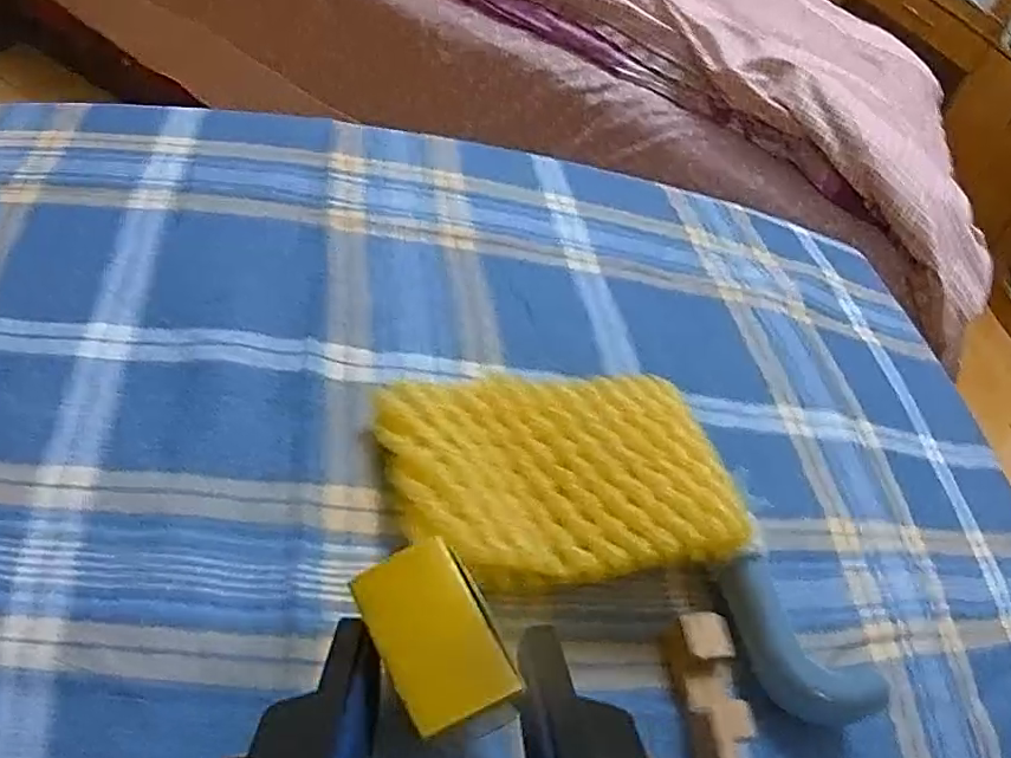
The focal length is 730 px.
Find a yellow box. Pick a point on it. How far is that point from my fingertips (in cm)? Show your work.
Where the fingertips would meet: pixel (455, 646), depth ≈ 13.1 cm
Yellow box: pixel (428, 622), depth ≈ 10.1 cm
Forward = object depth - fingertip depth = 10.1 - 13.1 = -3.0 cm
Right of the fingertips ≈ -0.4 cm
Down from the fingertips ≈ -1.1 cm
Distance = √(forward² + right² + down²) = √((-3.0)² + (-0.4)² + (-1.1)²) = 3.2 cm
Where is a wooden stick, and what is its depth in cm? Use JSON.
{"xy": [698, 648], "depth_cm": 15.4}
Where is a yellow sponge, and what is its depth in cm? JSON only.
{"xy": [546, 483], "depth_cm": 15.9}
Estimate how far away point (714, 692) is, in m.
0.154
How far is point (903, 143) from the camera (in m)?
0.628
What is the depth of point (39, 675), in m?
0.120
